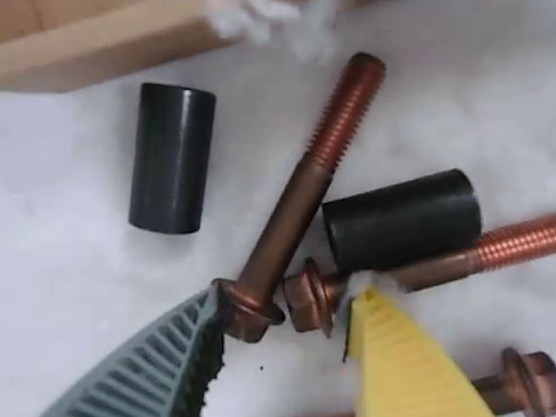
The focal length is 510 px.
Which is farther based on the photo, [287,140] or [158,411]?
[287,140]

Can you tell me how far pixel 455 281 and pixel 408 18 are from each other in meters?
0.071

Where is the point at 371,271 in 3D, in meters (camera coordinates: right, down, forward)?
(0.024, 0.016, 0.131)

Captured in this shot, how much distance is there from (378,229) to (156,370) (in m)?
0.061

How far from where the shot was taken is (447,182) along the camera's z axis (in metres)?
0.126

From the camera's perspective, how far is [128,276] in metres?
0.144

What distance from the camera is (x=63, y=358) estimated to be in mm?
147

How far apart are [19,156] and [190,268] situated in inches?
2.24

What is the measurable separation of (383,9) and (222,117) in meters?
0.050

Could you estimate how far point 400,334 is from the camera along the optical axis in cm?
11.0

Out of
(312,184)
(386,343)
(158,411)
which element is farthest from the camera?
(312,184)

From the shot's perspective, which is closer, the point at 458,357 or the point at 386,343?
the point at 386,343

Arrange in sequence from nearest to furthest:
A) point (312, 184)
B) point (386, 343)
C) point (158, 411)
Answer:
point (158, 411) < point (386, 343) < point (312, 184)

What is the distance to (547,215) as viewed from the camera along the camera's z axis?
0.453 feet

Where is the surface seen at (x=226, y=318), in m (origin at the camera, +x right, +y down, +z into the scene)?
(-0.013, 0.027, 0.125)

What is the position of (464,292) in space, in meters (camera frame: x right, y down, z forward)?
(0.050, 0.023, 0.142)

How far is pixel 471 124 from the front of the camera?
137 millimetres

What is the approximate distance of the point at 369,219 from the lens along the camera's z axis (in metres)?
0.125

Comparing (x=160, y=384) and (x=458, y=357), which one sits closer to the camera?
(x=160, y=384)

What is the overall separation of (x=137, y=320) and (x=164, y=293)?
11 mm

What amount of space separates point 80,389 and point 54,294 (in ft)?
0.197

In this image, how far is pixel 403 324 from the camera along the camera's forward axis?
0.373 ft

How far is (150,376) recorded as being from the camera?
95 millimetres
